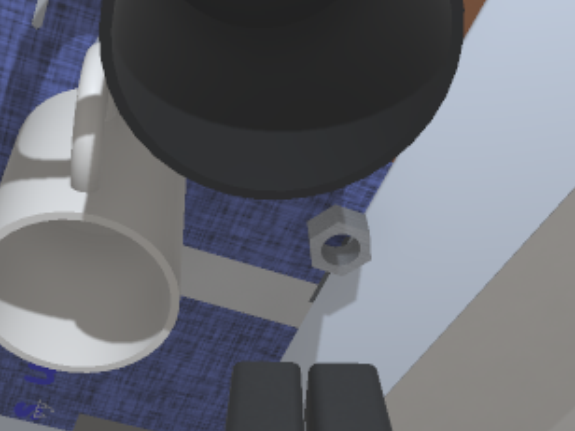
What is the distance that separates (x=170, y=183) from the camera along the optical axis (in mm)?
321

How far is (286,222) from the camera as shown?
0.38 m

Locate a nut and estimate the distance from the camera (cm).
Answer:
[346,252], 38.8 cm

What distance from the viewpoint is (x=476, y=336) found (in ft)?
5.48

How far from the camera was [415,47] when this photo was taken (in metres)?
0.25

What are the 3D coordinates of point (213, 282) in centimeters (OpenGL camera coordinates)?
(-3.4, -3.1, -40.1)

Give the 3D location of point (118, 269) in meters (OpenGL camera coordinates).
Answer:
(-0.069, -0.022, -0.355)

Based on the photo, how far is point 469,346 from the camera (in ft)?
5.53

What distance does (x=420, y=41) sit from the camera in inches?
9.60

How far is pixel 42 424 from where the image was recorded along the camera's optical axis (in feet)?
1.47

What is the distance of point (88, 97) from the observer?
27.0 centimetres
